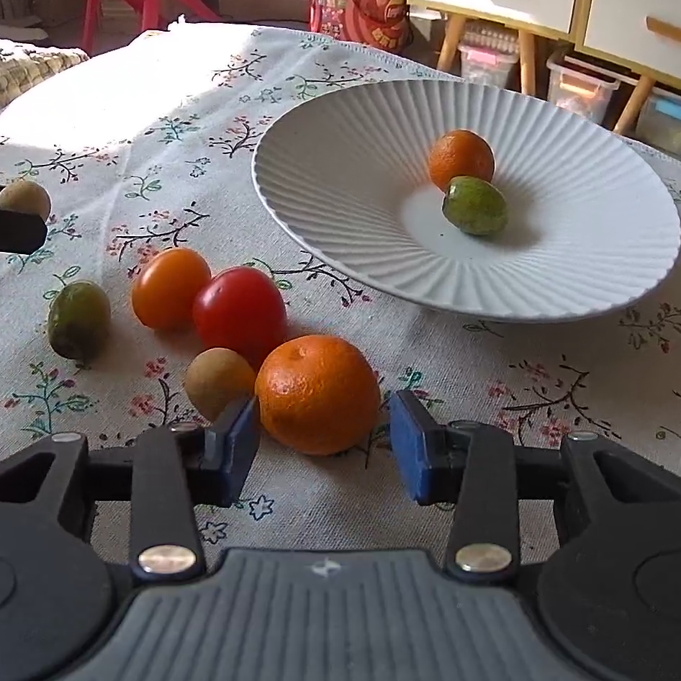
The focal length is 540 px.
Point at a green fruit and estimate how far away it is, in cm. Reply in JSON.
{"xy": [78, 319], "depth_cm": 20.1}
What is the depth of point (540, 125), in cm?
30.5
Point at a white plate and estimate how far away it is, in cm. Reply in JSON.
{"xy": [602, 250], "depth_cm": 22.6}
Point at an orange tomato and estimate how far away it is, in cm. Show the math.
Position in the image: (170, 288)
Edge pixels: (152, 329), (186, 247)
Span in the image = √((186 − 152)² + (329 − 247)²) = 89 px
Physical span ≈ 3.7 cm
Depth = focal length × physical span / span in the image = 540 × 3.7 / 89 = 22.4 cm
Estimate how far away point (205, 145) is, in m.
0.336
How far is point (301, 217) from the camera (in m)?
0.223
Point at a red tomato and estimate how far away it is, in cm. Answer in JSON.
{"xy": [240, 317], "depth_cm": 20.1}
